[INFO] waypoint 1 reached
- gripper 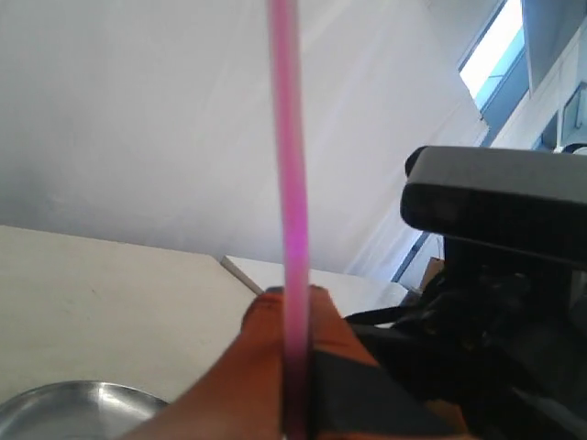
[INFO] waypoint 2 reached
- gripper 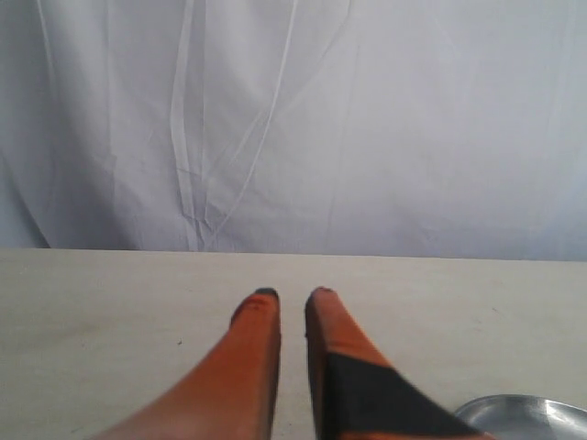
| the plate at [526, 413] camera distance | 35.1cm |
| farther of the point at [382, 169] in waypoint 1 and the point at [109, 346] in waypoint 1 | The point at [382, 169] in waypoint 1 |
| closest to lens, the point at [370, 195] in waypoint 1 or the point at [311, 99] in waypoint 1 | The point at [311, 99] in waypoint 1 |
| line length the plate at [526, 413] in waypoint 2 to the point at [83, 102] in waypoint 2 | 54.5cm |
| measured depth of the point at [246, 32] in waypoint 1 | 75.6cm |
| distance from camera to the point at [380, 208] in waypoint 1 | 136.0cm |
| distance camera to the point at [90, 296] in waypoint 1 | 52.5cm |
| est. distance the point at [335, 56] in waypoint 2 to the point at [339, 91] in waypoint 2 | 4.5cm |
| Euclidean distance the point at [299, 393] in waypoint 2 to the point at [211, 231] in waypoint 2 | 32.0cm |
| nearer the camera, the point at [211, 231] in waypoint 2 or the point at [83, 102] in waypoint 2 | The point at [83, 102] in waypoint 2 |
